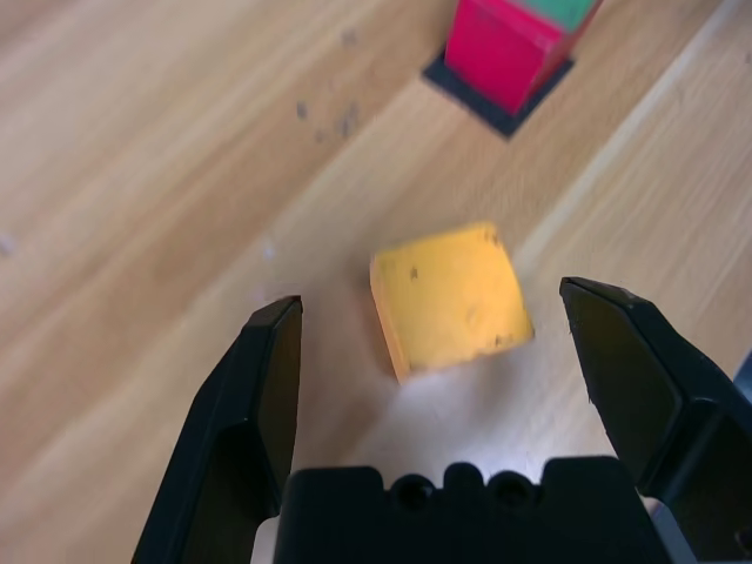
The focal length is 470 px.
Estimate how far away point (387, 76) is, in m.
0.206
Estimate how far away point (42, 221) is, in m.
0.183
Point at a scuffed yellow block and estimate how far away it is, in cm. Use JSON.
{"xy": [448, 294], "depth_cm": 14.3}
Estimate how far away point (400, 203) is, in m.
0.193
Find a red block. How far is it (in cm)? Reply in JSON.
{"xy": [505, 49], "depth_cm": 18.0}
